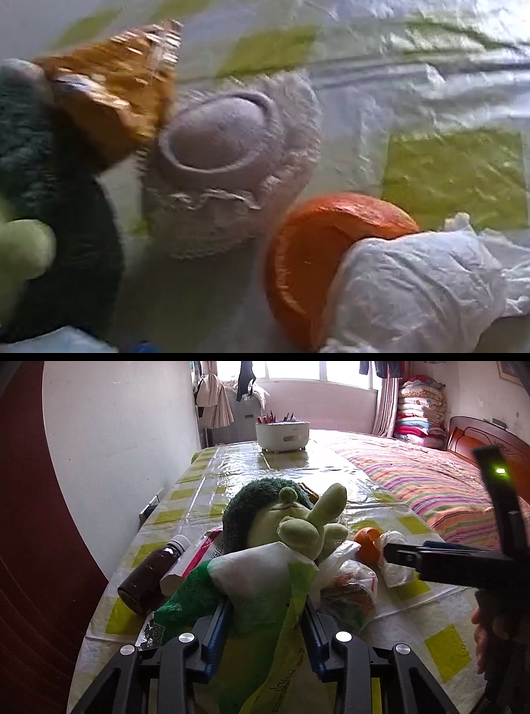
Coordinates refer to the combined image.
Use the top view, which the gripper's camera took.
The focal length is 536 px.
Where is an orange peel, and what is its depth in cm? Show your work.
Location: (323, 247)
Endpoints: (273, 312), (375, 198)
Apparent size = √((375 − 273)² + (312 − 198)²) = 153 px
Physical size ≈ 4.6 cm
Depth = focal length × physical size / apparent size = 536 × 4.6 / 153 = 16.1 cm
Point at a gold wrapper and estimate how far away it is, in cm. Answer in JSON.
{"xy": [118, 80], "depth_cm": 17.2}
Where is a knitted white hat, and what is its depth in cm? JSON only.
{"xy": [227, 167], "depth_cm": 18.5}
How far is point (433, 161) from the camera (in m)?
0.210
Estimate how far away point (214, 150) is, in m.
0.189
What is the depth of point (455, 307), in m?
0.125
